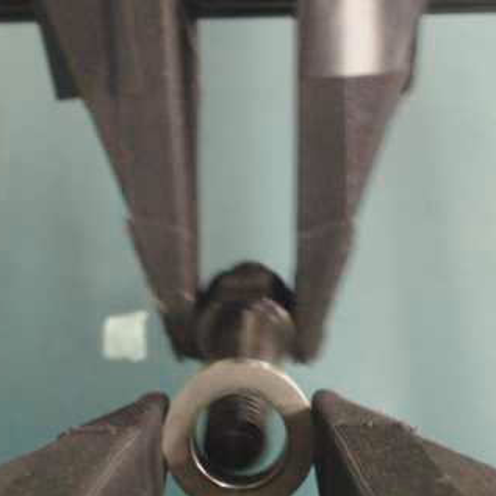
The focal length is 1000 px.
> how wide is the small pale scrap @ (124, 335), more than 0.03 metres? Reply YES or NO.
NO
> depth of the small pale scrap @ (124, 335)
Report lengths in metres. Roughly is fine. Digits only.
0.26
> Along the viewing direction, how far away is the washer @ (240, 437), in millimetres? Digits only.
158
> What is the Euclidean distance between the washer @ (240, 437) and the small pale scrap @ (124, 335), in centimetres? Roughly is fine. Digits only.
11
